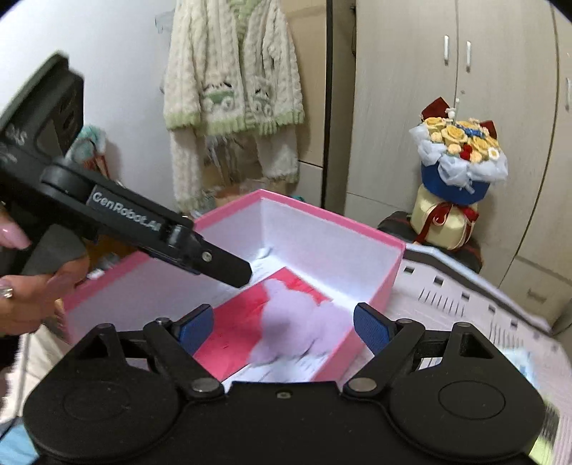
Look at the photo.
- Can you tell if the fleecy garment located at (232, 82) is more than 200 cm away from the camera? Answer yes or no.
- no
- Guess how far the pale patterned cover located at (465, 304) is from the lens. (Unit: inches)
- It's about 12.9 in away.
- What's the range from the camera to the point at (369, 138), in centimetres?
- Estimated at 85.7 cm.
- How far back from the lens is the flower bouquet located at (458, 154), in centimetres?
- Estimated at 48.0 cm.
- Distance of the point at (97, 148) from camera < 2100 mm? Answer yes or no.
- yes
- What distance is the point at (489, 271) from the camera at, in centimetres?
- The depth is 76.1 cm.
